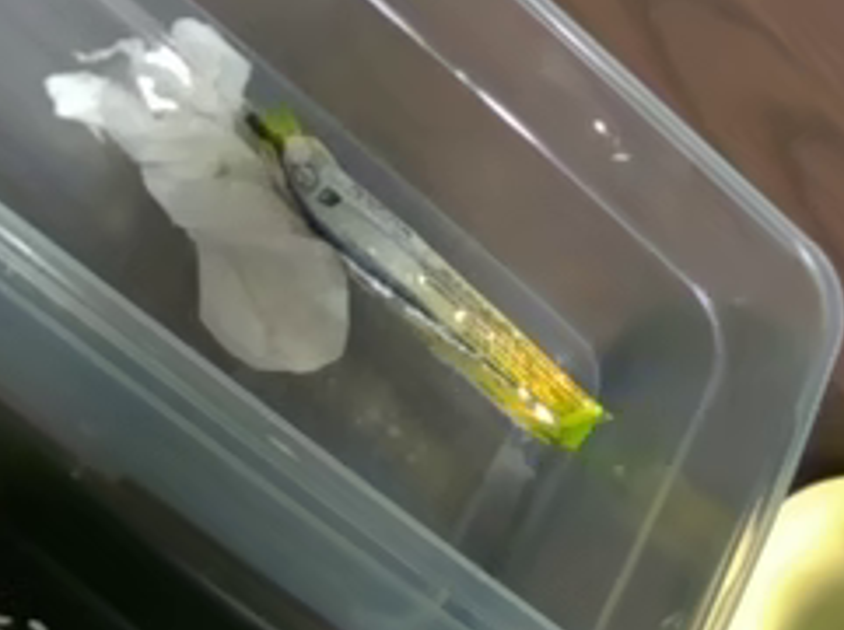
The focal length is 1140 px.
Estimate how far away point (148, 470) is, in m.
0.279
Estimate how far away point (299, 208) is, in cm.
30.0
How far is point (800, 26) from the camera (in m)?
0.461
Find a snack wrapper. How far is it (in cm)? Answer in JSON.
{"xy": [418, 292], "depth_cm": 31.1}
